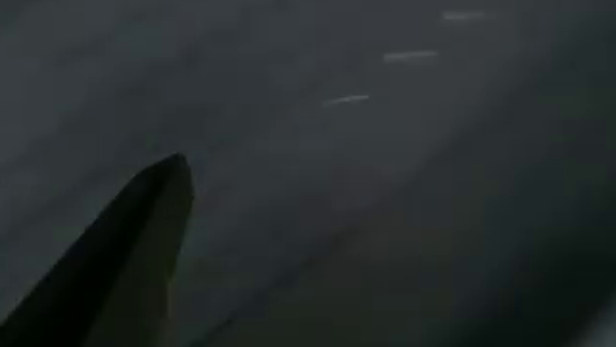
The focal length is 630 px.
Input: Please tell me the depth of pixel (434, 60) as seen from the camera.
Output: roughly 16.4 inches
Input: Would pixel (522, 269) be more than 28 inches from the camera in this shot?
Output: no
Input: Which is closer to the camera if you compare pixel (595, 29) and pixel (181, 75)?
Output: pixel (181, 75)
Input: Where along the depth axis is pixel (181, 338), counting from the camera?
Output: roughly 14.5 inches
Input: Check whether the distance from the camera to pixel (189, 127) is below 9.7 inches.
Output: no
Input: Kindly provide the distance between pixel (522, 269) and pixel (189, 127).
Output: roughly 8.0 inches
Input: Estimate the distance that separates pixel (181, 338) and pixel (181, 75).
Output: roughly 6.0 inches
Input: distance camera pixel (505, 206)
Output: roughly 15.2 inches
